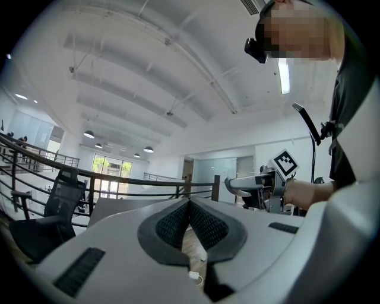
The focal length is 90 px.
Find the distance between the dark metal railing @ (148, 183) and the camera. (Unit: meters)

~1.36 meters.

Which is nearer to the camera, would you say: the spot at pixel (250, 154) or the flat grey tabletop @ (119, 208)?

The flat grey tabletop @ (119, 208).

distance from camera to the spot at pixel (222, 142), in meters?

~3.22 meters.

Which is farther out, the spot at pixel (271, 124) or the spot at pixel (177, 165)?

The spot at pixel (177, 165).

